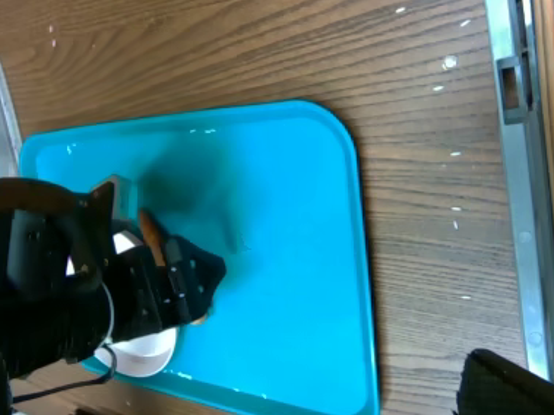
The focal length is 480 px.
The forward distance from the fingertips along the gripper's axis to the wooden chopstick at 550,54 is 7.6 inches.
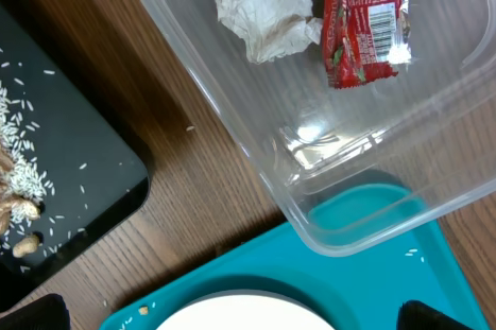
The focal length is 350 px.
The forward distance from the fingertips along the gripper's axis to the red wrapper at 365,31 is 5.9 inches.
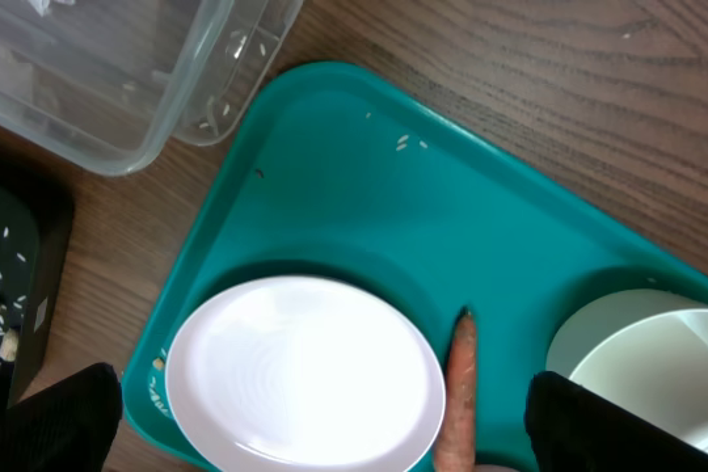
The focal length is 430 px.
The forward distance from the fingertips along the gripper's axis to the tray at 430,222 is 6.4 inches.
